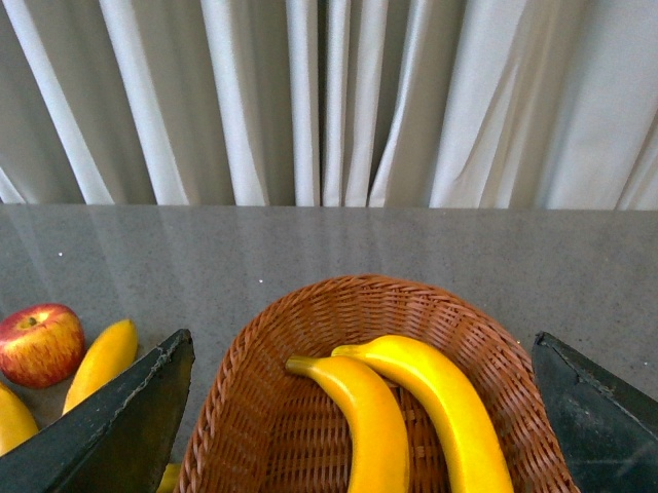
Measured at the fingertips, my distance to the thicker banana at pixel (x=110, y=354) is 33.8 centimeters.
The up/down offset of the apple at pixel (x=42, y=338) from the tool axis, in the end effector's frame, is 17.6 centimeters down.
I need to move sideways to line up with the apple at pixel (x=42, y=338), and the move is 26.1 centimeters left.
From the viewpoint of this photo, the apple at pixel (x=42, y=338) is 35.7 centimeters away.
